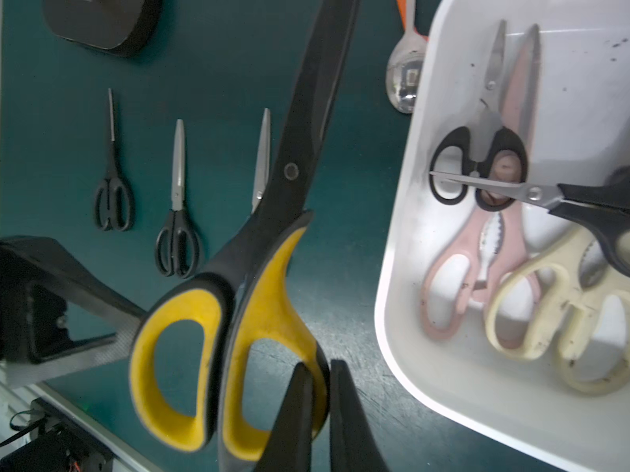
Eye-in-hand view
(1) Of the two, the spot at (16, 202) and the spot at (364, 331), which one is farther back?
1. the spot at (16, 202)
2. the spot at (364, 331)
Solution: 1. the spot at (16, 202)
(2) Okay, the spot at (439, 383) versus the spot at (437, 306): which one's closer to the camera?
1. the spot at (437, 306)
2. the spot at (439, 383)
Solution: 2. the spot at (439, 383)
(3) From the spot at (439, 383), how far is the spot at (197, 284)?
1. 16.4 centimetres
2. 30.6 centimetres
3. 57.1 centimetres
Solution: 1. 16.4 centimetres
(4) what depth is the spot at (370, 433) at
1. 2.3 centimetres
2. 6.5 centimetres
3. 4.6 centimetres
4. 3.3 centimetres
Solution: 2. 6.5 centimetres
(5) What is the distance between the camera and the spot at (351, 200)?
1. 11.4 centimetres
2. 23.7 centimetres
Solution: 2. 23.7 centimetres
(6) How far is the spot at (197, 284) from me, looking through this camera?
1. 1.2 centimetres
2. 4.5 centimetres
3. 8.7 centimetres
4. 2.3 centimetres
Solution: 3. 8.7 centimetres
(7) I'm wondering how far the spot at (16, 202) is from the spot at (437, 306).
1. 26.6 centimetres
2. 65.7 centimetres
3. 41.8 centimetres
4. 16.9 centimetres
Solution: 2. 65.7 centimetres
